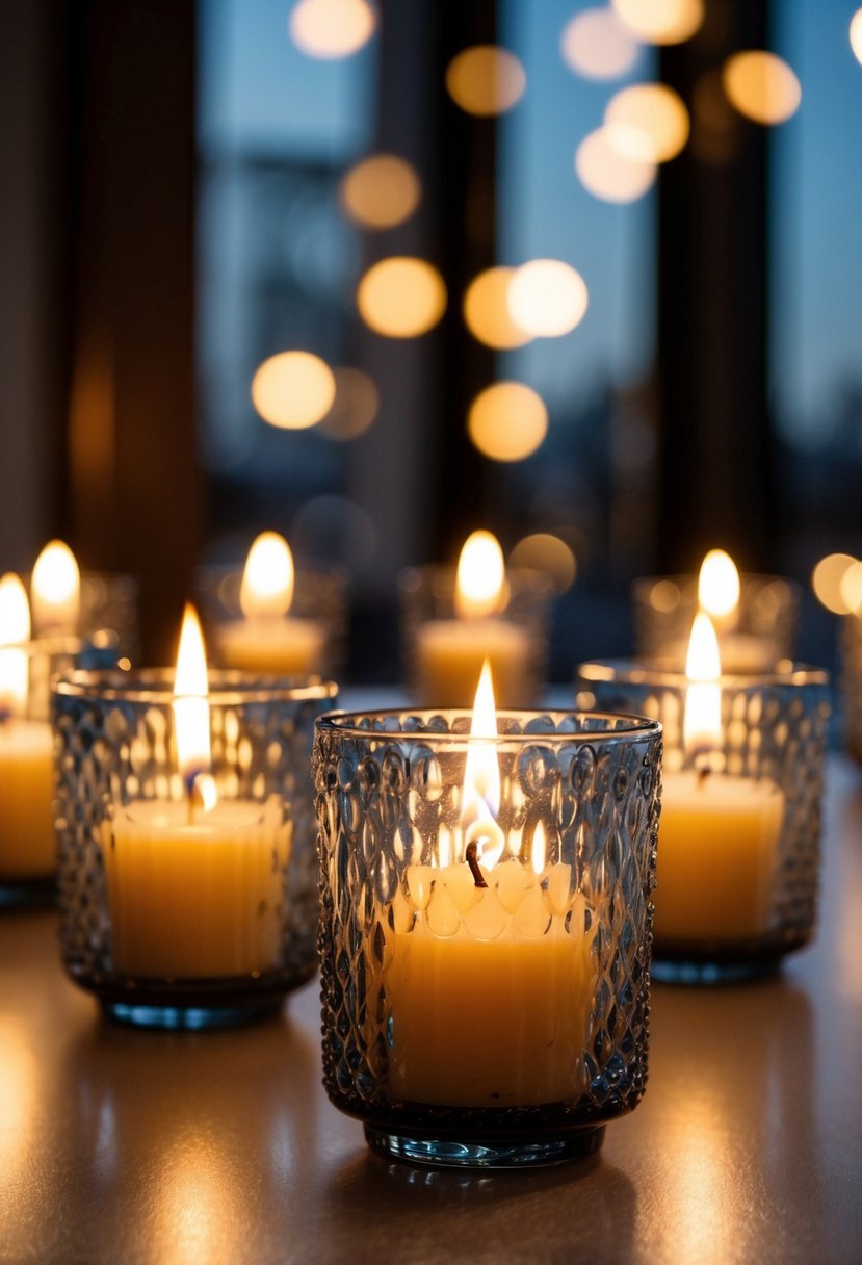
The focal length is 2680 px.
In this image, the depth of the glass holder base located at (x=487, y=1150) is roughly 51.0 cm.
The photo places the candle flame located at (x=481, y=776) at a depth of 51.4 cm.
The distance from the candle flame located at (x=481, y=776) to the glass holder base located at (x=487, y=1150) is 7.1 cm.
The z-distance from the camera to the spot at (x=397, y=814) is 52.1 cm.
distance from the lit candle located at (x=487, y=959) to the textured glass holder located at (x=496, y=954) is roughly 0.2 cm
